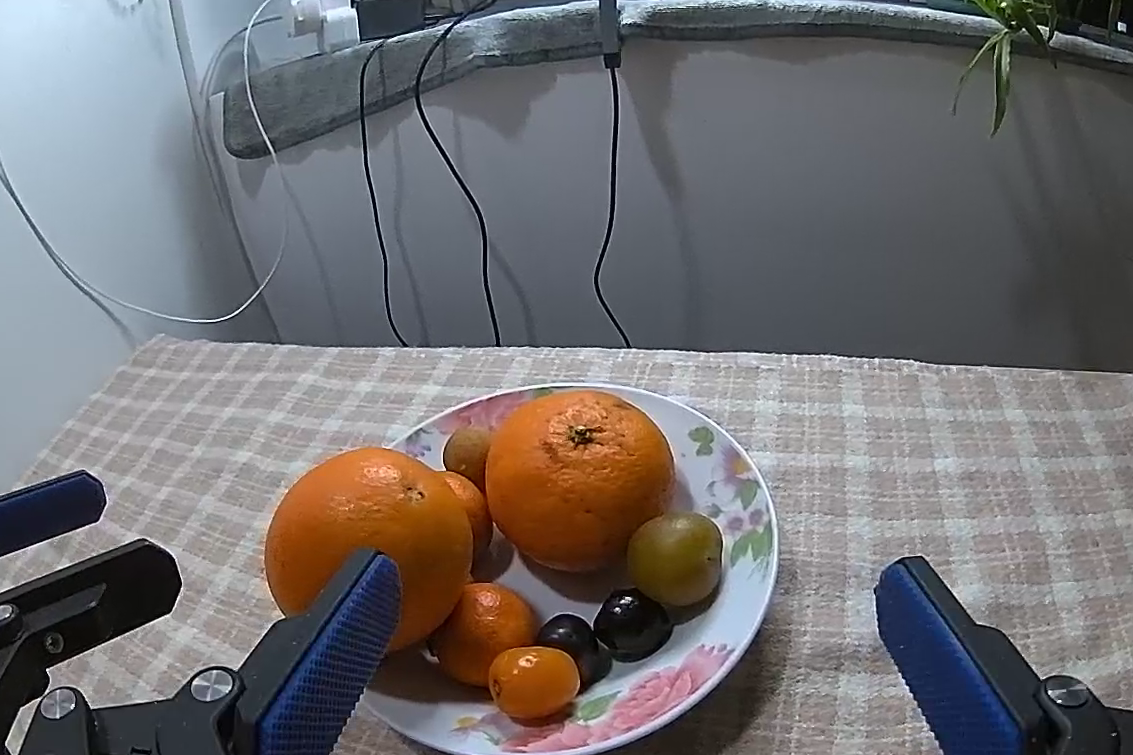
Input: After a horizontal flip of the picture, would the green plum sit further to the left or right than the small brown fruit at (x=468, y=447)?
A) left B) right
Output: A)
Input: If a detector's box slid from the small brown fruit at (x=468, y=447) onto the green plum by mistake, did it slide right or left?
A) left B) right
Output: B)
Input: Moving your eyes downward from the top of the picture, which do you hit first: the kumquat or the green plum?
A) the green plum B) the kumquat
Output: A)
Input: If the camera pans left, will the checked cloth at (x=931, y=477) drift toward the middle of the frame?
A) yes B) no
Output: B)
Input: If you kept only the pixel columns with index below width / 2, would the part of the flowered white plate at (x=746, y=557) still be visible?
A) no B) yes
Output: A)
